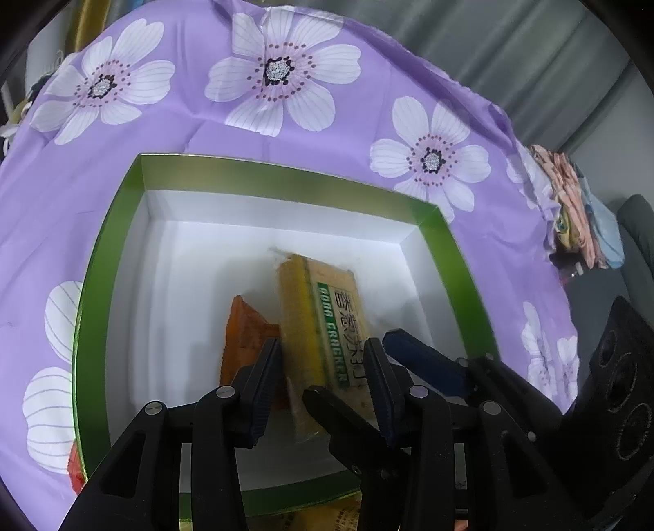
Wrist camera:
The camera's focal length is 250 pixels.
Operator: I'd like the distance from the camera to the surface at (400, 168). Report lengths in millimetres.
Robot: The surface at (400, 168) sits about 374 mm away.
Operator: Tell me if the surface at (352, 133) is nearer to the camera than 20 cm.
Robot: no
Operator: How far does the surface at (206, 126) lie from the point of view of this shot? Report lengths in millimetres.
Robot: About 263 mm from the camera.
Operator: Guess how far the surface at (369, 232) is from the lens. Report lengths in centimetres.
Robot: Its depth is about 24.9 cm.
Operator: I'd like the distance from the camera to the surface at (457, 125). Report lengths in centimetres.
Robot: Its depth is about 34.1 cm.
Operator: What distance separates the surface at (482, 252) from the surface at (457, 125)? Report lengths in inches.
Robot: 9.1 in or so.
